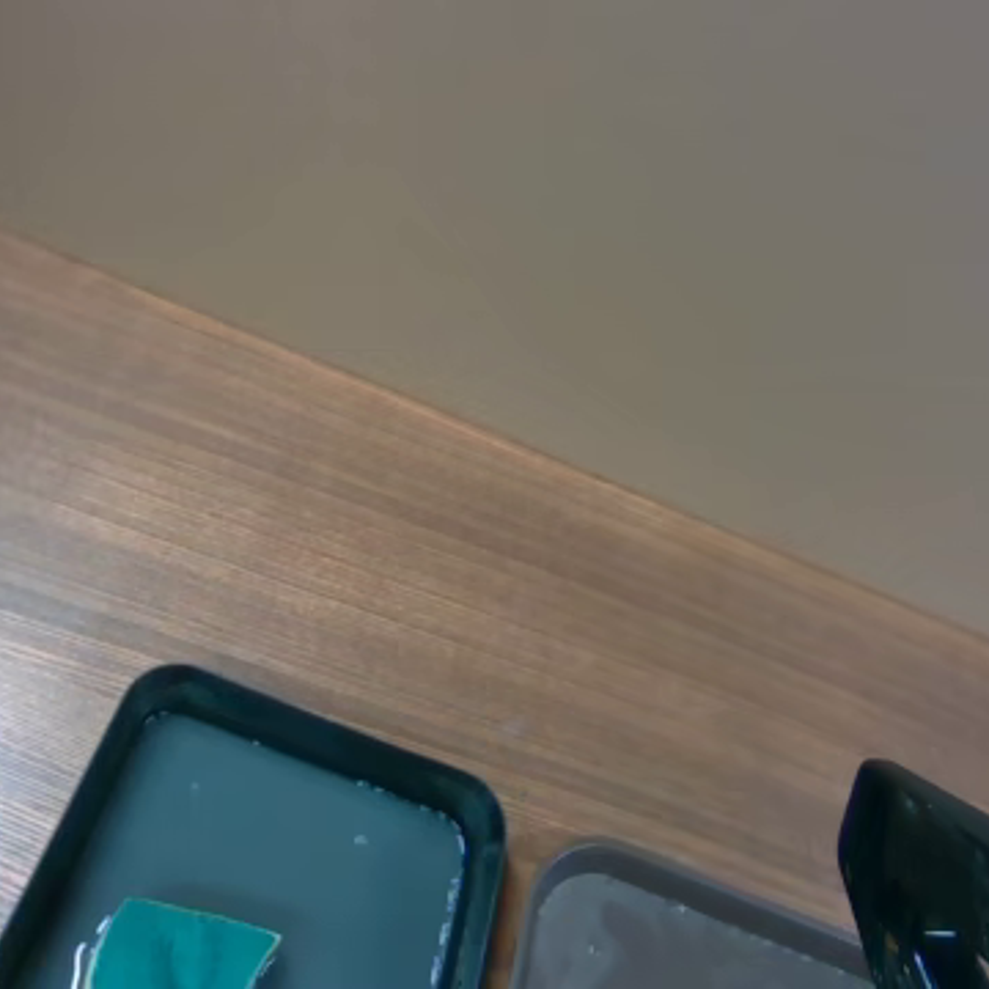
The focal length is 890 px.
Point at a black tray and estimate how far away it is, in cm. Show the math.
Position in the image: (182, 696)
Endpoints: (59, 826), (504, 826)
Size in the image = 504 − 59 = 445 px
Actual size ≈ 20.0 cm
Depth = focal length × actual size / size in the image = 890 × 20.0 / 445 = 40.0 cm
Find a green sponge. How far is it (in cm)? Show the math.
Position in the image: (168, 946)
Endpoints: (100, 943), (276, 943)
Size in the image = 276 − 100 = 176 px
Actual size ≈ 6.9 cm
Depth = focal length × actual size / size in the image = 890 × 6.9 / 176 = 34.9 cm
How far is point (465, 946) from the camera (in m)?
0.402
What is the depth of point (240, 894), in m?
0.400
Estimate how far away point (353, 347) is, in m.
0.616
